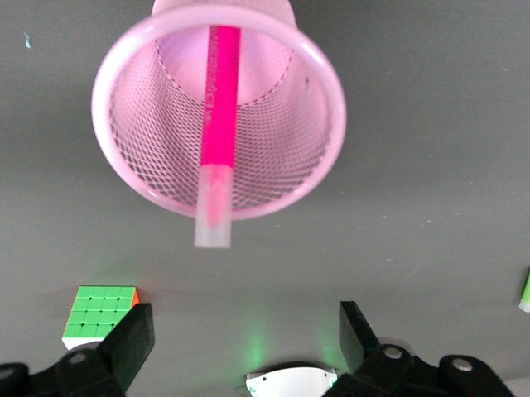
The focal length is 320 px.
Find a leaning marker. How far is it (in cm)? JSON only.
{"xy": [219, 107], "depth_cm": 13.3}
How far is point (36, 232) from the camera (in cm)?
28.8
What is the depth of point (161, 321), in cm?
43.4
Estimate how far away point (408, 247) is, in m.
0.35
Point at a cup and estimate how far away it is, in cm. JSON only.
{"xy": [132, 158], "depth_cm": 12.8}
